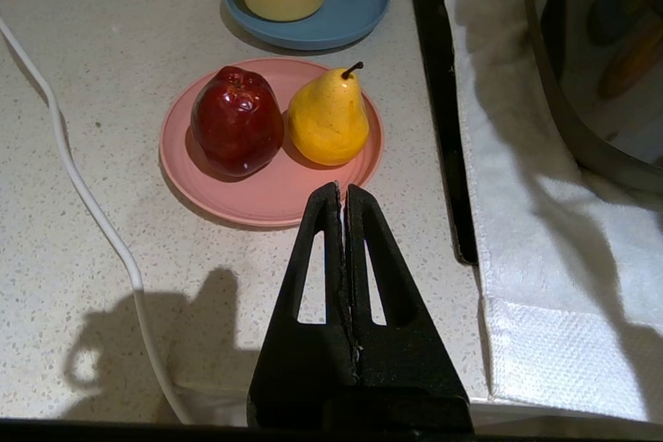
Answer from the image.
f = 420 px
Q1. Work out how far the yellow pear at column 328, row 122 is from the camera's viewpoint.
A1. 333 millimeters from the camera.

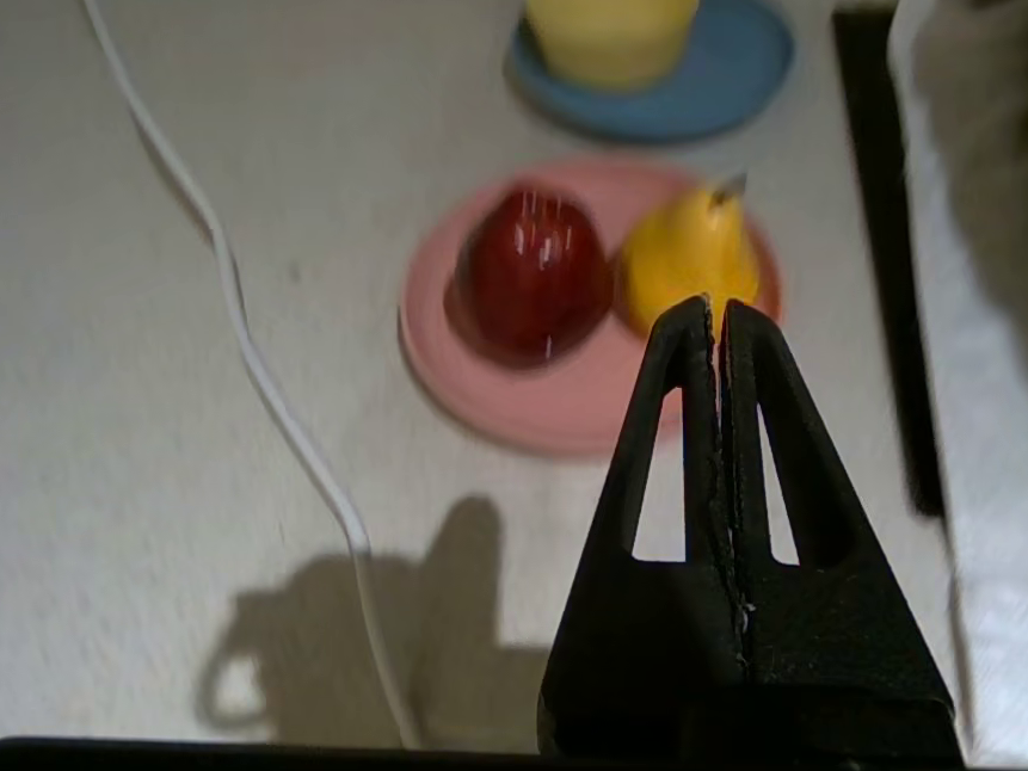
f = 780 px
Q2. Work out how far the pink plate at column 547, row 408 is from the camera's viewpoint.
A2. 391 millimeters from the camera.

